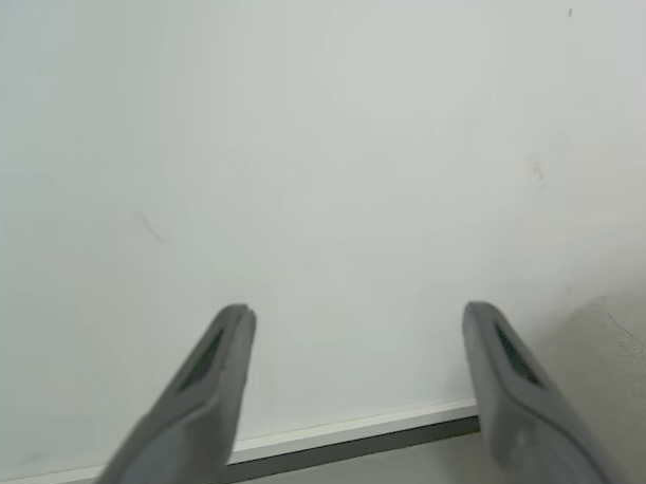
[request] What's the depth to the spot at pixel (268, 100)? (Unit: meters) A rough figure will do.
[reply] 0.46
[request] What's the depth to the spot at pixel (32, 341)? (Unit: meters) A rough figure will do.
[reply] 0.49
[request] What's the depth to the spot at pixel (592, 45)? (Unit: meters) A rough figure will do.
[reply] 0.54
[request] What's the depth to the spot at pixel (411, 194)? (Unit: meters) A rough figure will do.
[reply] 0.56
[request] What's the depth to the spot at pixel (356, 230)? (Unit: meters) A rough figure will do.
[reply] 0.55
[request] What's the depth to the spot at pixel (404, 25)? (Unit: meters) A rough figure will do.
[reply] 0.47
